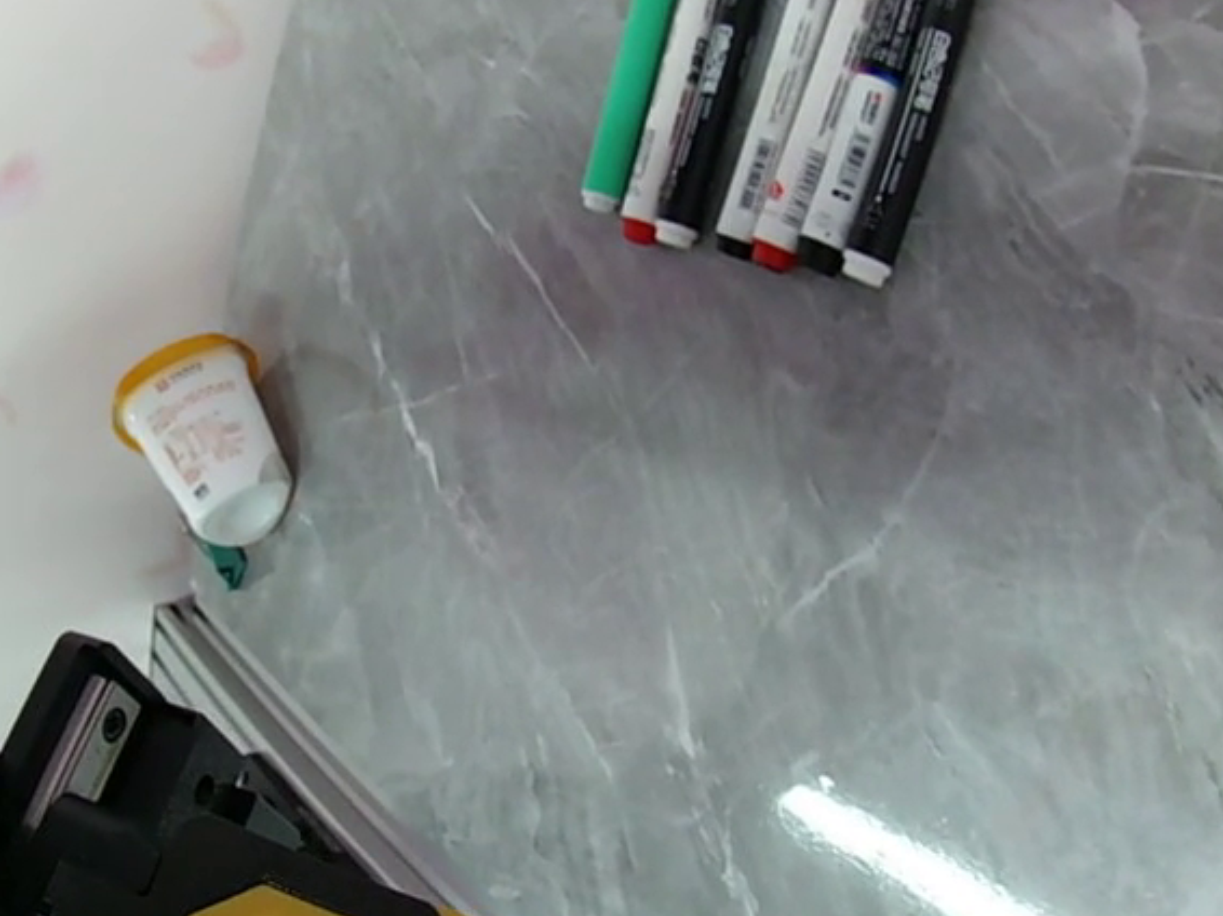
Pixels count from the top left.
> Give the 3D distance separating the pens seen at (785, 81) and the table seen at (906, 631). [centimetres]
About 17.3 centimeters, straight-line.
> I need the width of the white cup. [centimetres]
That'd be about 7.5 centimeters.
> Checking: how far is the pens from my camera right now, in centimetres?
Close to 25.1 centimeters.
